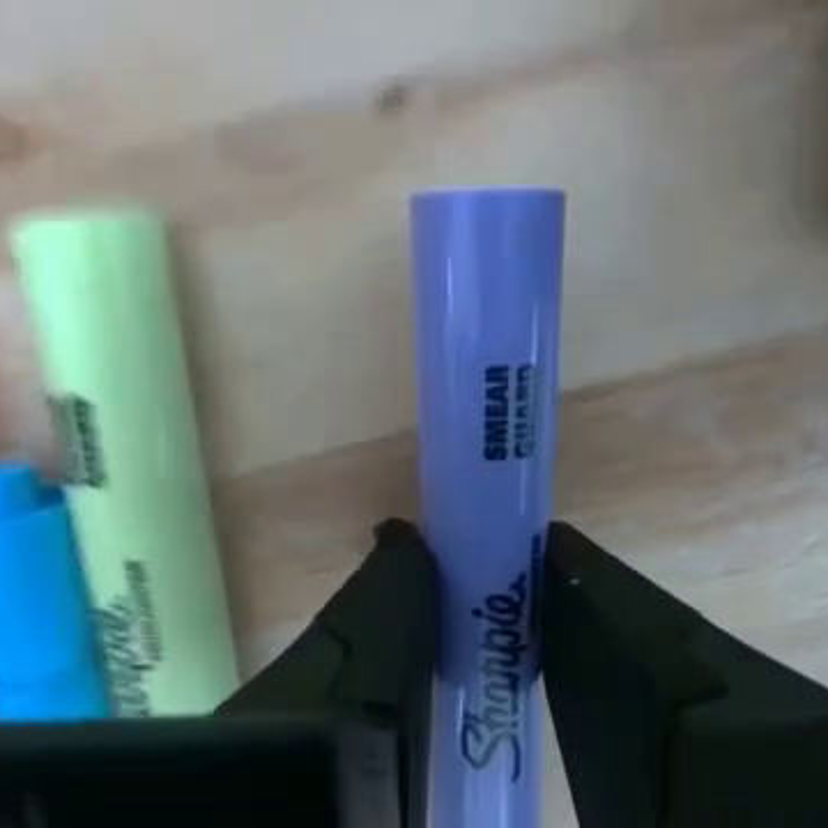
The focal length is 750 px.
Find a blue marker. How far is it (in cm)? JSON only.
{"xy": [12, 564], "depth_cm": 9.5}
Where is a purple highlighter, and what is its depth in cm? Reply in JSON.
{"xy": [486, 231], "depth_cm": 7.7}
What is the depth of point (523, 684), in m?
0.090
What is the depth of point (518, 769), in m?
0.093
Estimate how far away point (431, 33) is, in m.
0.095
